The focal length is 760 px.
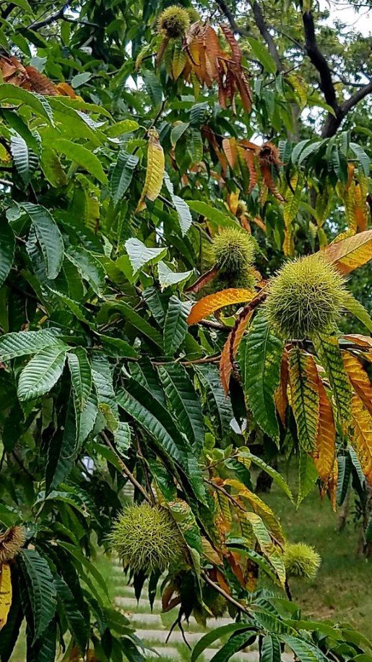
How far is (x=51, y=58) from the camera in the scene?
190 centimetres

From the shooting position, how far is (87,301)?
121 cm

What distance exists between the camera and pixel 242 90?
1.74 m

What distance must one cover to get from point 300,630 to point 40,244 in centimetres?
67

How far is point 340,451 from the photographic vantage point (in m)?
1.33

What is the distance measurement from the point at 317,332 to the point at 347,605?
5.27m

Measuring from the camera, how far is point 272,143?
2.02 m

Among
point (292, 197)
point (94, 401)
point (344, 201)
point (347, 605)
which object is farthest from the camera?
point (347, 605)

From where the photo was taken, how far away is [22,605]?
3.70 feet

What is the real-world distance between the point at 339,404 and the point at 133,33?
2.03 meters

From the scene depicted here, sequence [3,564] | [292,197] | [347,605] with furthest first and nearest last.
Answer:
1. [347,605]
2. [292,197]
3. [3,564]

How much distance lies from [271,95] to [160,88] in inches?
12.5

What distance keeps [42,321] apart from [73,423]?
10.1 inches

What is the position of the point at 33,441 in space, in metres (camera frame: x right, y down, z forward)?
(-0.39, 0.28, 1.98)

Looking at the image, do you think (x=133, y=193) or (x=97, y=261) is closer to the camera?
(x=97, y=261)

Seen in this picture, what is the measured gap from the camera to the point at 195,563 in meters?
1.15

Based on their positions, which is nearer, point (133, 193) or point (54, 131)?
point (54, 131)

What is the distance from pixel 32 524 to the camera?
46.9 inches

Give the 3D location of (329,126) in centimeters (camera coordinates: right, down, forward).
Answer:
(116, -165, 602)

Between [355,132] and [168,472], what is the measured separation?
3.91 ft

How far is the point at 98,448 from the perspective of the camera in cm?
113

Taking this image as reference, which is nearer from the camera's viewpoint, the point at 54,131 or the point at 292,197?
the point at 54,131

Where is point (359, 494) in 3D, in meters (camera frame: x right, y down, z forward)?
(0.43, 0.40, 1.87)
